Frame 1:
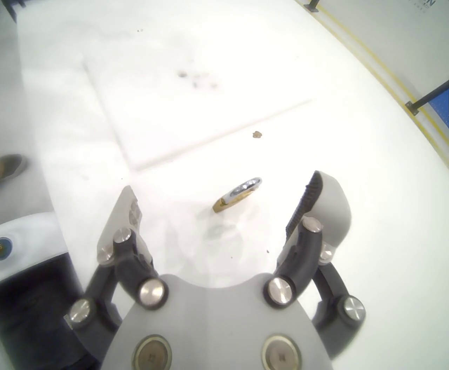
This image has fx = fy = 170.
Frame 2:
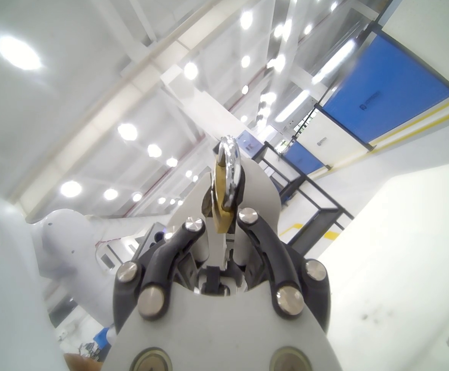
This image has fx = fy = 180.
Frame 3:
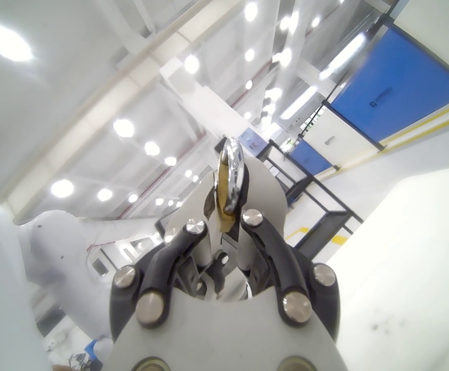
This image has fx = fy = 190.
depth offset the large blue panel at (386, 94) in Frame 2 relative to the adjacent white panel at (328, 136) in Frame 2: -122.5 cm
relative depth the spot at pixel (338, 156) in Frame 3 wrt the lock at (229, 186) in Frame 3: 350.1 cm
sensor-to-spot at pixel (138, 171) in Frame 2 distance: 419.0 cm
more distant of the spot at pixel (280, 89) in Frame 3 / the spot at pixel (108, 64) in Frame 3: the spot at pixel (280, 89) in Frame 3
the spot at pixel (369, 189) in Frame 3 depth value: 219.9 cm
